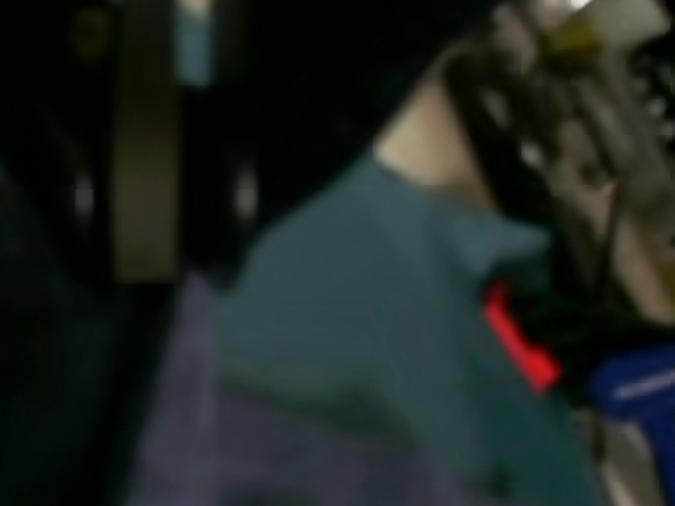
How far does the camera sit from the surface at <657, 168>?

115 cm

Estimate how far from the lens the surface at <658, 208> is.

118 cm

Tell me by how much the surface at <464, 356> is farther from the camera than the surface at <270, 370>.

16 cm

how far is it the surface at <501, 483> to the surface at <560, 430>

11 cm

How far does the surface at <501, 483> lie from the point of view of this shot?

41 cm

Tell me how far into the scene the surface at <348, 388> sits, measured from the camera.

32 cm

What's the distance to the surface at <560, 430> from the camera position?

51 cm

